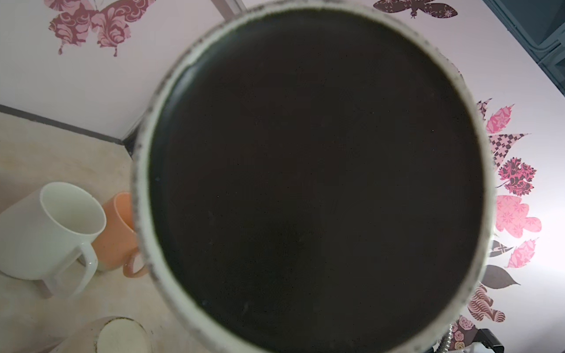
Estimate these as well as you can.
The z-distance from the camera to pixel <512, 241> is 0.617 meters.
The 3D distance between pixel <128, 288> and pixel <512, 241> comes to 0.800 meters.
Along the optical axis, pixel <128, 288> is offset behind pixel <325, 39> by 0.467 meters.
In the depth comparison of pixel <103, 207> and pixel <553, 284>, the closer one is pixel <103, 207>.
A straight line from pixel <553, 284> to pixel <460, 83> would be 0.824 meters long.
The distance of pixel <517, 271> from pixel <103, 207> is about 0.830 meters.
